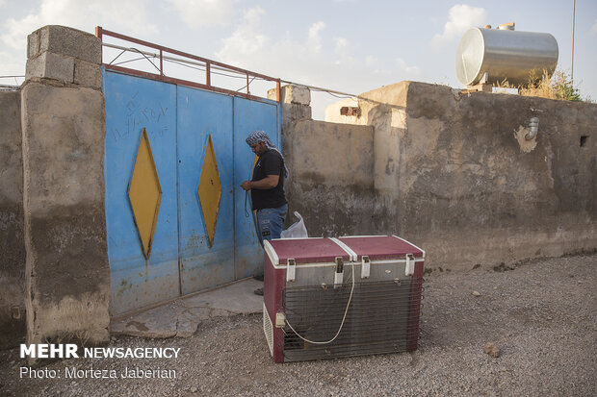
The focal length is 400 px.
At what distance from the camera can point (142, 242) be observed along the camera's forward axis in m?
3.62

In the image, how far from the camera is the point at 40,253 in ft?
9.14

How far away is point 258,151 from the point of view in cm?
405

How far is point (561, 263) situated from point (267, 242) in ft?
16.5

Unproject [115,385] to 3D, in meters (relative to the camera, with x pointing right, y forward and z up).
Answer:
(-1.21, 2.62, -1.24)

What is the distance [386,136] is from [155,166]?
2972 millimetres

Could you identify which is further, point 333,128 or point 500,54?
point 500,54

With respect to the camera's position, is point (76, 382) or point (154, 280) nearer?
point (76, 382)

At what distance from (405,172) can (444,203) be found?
2.46 ft

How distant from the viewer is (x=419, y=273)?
302 centimetres

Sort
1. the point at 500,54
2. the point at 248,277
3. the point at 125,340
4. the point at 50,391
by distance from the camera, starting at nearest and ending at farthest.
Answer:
the point at 50,391, the point at 125,340, the point at 248,277, the point at 500,54

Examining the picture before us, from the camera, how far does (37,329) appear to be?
2.79 metres

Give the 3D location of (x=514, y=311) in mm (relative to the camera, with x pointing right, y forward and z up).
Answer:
(2226, 4105, -1170)

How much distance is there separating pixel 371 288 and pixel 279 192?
59.8 inches

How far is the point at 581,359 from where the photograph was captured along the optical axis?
3.10m

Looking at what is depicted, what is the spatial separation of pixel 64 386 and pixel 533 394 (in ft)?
10.1

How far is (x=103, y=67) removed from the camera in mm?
3232

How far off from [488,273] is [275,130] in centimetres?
350

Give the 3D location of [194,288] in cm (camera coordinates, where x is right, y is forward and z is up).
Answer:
(-109, 414, -94)

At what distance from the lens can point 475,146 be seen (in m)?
5.38

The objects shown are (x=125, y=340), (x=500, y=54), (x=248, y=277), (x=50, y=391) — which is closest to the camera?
(x=50, y=391)

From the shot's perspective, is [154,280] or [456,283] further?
[456,283]

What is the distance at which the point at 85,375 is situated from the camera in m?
2.72
